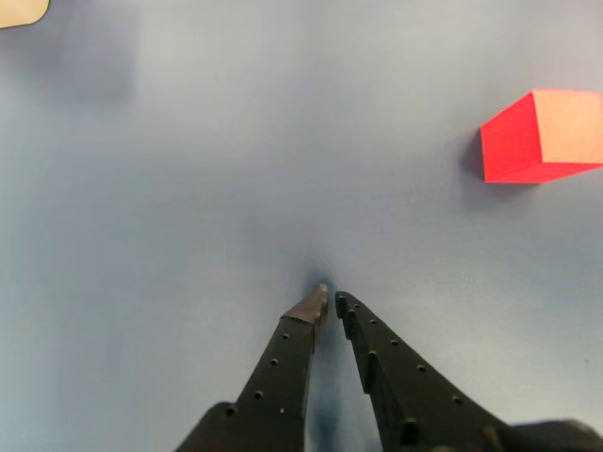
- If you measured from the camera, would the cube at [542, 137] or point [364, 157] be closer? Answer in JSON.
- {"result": "cube at [542, 137]"}
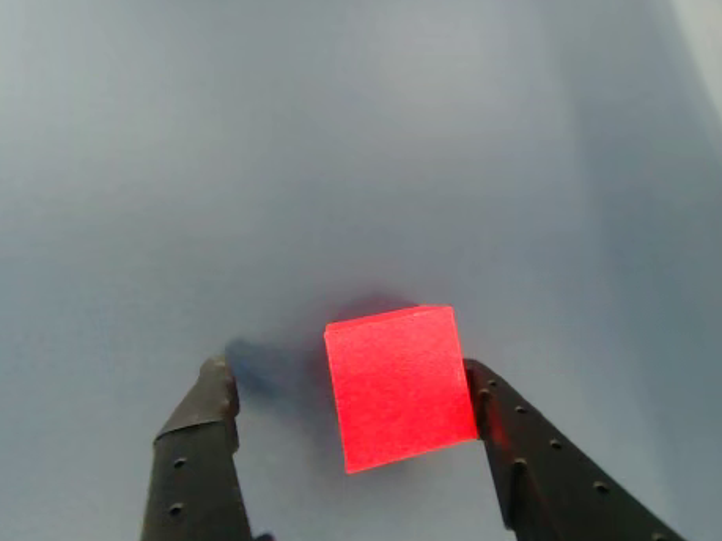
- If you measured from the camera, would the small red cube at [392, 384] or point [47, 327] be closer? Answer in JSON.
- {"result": "small red cube at [392, 384]"}
